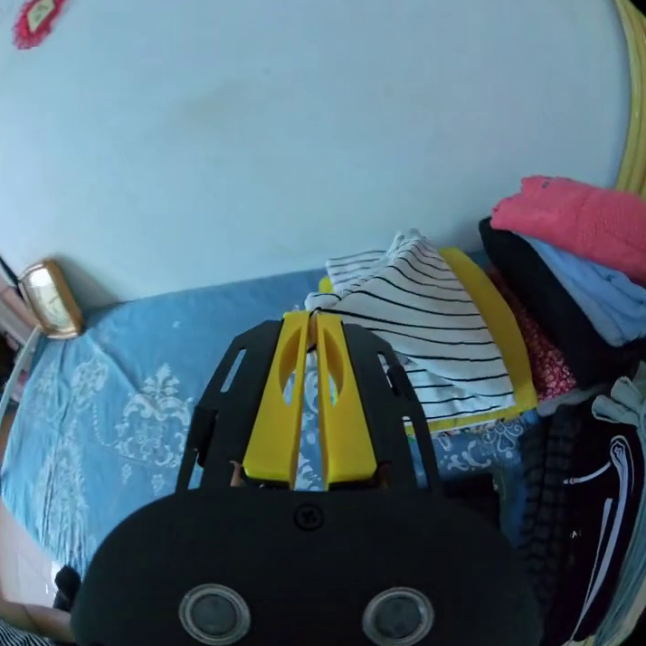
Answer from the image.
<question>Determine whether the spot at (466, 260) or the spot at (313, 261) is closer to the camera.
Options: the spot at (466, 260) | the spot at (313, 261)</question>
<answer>the spot at (466, 260)</answer>
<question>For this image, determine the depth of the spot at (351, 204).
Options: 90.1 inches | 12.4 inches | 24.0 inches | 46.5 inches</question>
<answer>24.0 inches</answer>
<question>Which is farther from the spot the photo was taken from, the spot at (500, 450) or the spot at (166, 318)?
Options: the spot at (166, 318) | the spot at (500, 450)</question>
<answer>the spot at (166, 318)</answer>
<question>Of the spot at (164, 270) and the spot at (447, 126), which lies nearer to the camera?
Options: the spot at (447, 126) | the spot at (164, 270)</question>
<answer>the spot at (447, 126)</answer>
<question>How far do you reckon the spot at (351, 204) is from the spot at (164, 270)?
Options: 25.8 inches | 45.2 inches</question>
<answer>25.8 inches</answer>
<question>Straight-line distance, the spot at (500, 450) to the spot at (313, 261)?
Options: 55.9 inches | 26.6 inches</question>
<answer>26.6 inches</answer>
